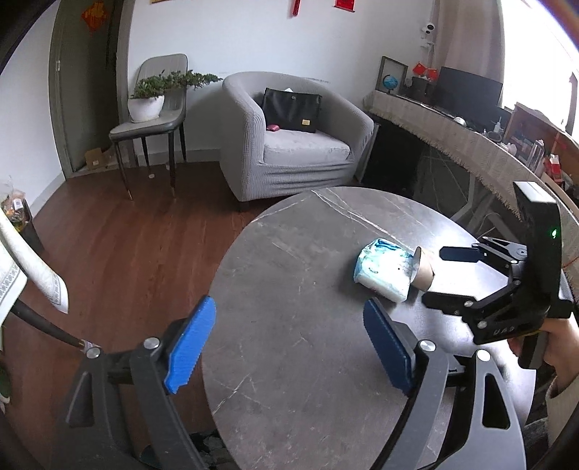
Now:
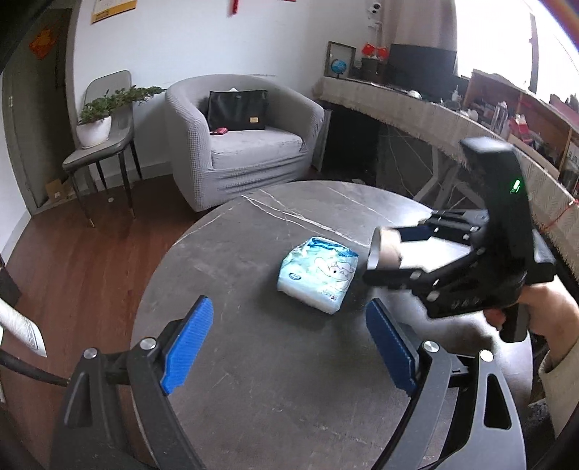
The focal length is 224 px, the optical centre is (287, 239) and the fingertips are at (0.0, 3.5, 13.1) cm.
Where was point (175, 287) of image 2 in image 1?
[255, 259]
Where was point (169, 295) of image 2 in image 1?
[248, 265]
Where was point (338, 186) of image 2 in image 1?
[392, 197]
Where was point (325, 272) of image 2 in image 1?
[392, 269]
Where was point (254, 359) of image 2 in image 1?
[327, 328]
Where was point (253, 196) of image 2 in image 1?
[321, 193]
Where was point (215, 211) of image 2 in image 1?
[287, 200]
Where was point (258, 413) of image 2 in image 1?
[326, 375]
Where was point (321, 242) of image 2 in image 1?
[385, 243]
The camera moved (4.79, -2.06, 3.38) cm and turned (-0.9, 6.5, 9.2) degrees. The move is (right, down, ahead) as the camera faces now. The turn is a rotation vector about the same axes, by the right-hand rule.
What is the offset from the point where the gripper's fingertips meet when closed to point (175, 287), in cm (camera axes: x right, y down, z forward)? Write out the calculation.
Match in image 1: (255, 259)
Lens distortion: too large to triangulate
Estimated depth ≈ 18.0 cm
Right of the camera ≈ -10.1 cm
Down from the camera ≈ 4.4 cm
From the fingertips = (right, down, depth) - fingertips = (-10.1, 4.4, 18.0) - (0.0, 3.5, 13.1) = (-10.1, 0.9, 4.9) cm
If I closed now, would that point be between the fingertips? no
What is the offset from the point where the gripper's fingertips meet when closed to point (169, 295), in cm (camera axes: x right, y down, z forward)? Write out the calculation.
Match in image 1: (248, 265)
Lens distortion: too large to triangulate
Estimated depth ≈ 17.3 cm
Right of the camera ≈ -10.5 cm
Down from the camera ≈ 4.9 cm
From the fingertips = (right, down, depth) - fingertips = (-10.5, 4.9, 17.3) - (0.0, 3.5, 13.1) = (-10.5, 1.4, 4.2) cm
If I closed now, would that point be between the fingertips? no
